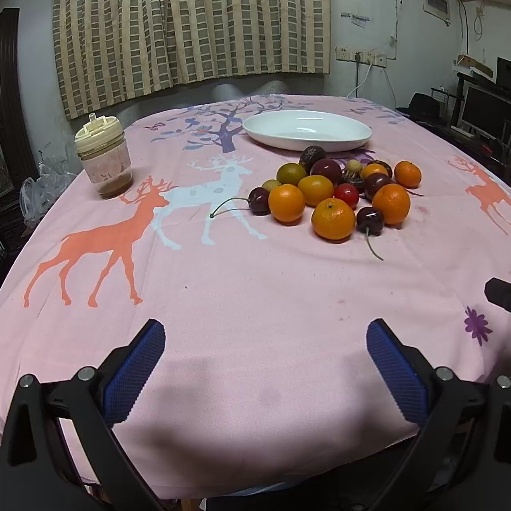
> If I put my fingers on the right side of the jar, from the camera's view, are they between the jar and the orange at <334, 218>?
yes
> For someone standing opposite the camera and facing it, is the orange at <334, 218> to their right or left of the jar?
left
